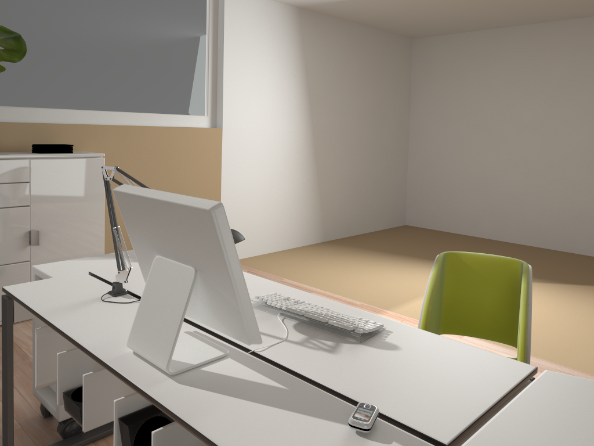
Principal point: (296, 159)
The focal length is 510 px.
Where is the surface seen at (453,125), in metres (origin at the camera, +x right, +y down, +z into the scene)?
(2.07, -0.46, 6.77)

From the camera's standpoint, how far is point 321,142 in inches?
233

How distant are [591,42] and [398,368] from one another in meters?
5.54

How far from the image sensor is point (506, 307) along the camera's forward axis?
6.52ft

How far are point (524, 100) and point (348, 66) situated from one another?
7.01 feet

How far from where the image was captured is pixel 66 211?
351 centimetres

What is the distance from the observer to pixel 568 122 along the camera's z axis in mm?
5787

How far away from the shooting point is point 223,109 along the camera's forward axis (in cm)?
487

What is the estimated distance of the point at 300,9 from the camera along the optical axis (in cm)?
554

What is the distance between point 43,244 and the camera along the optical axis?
3.41 m

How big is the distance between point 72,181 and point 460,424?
3.13m

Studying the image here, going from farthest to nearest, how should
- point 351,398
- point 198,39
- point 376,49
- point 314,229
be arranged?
point 376,49, point 314,229, point 198,39, point 351,398

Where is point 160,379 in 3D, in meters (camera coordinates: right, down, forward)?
(-0.32, 0.52, 1.21)

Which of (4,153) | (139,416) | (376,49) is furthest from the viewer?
(376,49)

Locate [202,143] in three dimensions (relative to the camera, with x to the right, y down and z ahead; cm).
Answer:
(-88, -15, 472)

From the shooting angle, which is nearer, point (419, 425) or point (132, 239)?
point (419, 425)

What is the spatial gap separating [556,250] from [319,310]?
520cm

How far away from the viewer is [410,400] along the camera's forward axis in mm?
1140

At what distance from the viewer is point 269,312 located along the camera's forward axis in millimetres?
1661

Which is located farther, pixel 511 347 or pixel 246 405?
pixel 511 347

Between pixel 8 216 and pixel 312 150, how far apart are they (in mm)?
3298

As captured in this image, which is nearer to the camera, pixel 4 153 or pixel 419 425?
pixel 419 425

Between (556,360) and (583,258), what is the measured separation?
3.03 meters
